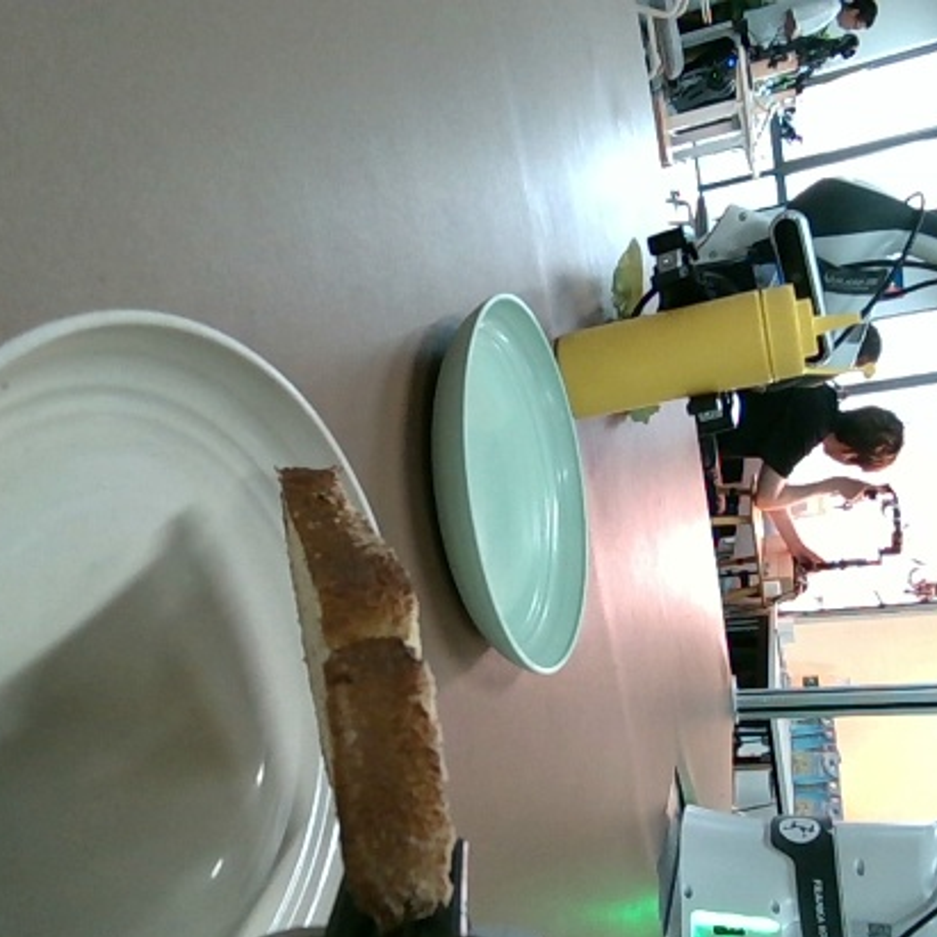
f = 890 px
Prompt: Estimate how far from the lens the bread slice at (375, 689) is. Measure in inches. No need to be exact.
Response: 5 in

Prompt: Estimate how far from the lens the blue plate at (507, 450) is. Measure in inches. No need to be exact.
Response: 20 in

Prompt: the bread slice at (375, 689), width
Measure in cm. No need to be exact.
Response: 2 cm

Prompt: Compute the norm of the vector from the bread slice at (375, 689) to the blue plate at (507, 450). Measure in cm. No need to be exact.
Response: 38 cm

